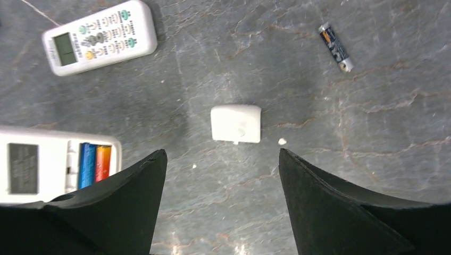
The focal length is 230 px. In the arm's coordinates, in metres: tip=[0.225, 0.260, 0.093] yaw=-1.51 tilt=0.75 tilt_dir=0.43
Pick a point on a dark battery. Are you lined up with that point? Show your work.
Dark battery: pixel (334, 44)
Spot straight below the gripper: (248, 131)
Gap right in the picture ≈ 0.069 m
Gap up in the picture ≈ 0.075 m
Picture right, in the arm's axes = (cos(yaw), sin(yaw)) = (cos(-1.51), sin(-1.51)) = (0.061, -0.998)
Picture up, in the arm's axes = (-sin(yaw), cos(yaw)) = (0.998, 0.061)
Move = gap right × picture right + gap up × picture up = 0.069 × (0.061, -0.998) + 0.075 × (0.998, 0.061) = (0.079, -0.064) m
New position = tip + move = (0.225, 0.260) + (0.079, -0.064) = (0.304, 0.196) m
Length of the move = √(0.079² + (-0.064)²) = 0.102 m
Lined up (within 0.02 m)? 0.102 ≥ 0.02, so no
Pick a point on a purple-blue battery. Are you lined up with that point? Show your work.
Purple-blue battery: pixel (86, 172)
Spot straight below the gripper: (248, 131)
Gap right in the picture ≈ -0.100 m
Gap up in the picture ≈ -0.019 m
Picture right, in the arm's axes = (cos(yaw), sin(yaw)) = (cos(-1.51), sin(-1.51)) = (0.061, -0.998)
Picture up, in the arm's axes = (-sin(yaw), cos(yaw)) = (0.998, 0.061)
Move = gap right × picture right + gap up × picture up = -0.100 × (0.061, -0.998) + (-0.019) × (0.998, 0.061) = (-0.025, 0.099) m
New position = tip + move = (0.225, 0.260) + (-0.025, 0.099) = (0.200, 0.359) m
Length of the move = √((-0.025)² + 0.099²) = 0.102 m
Lined up (within 0.02 m)? 0.102 ≥ 0.02, so no
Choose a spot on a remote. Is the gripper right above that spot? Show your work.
Remote: pixel (110, 37)
Spot straight below the gripper: (248, 131)
Gap right in the picture ≈ -0.133 m
Gap up in the picture ≈ 0.090 m
Picture right, in the arm's axes = (cos(yaw), sin(yaw)) = (cos(-1.51), sin(-1.51)) = (0.061, -0.998)
Picture up, in the arm's axes = (-sin(yaw), cos(yaw)) = (0.998, 0.061)
Move = gap right × picture right + gap up × picture up = -0.133 × (0.061, -0.998) + 0.090 × (0.998, 0.061) = (0.082, 0.138) m
New position = tip + move = (0.225, 0.260) + (0.082, 0.138) = (0.307, 0.398) m
Length of the move = √(0.082² + 0.138²) = 0.161 m
Lined up (within 0.02 m)? 0.161 ≥ 0.02, so no
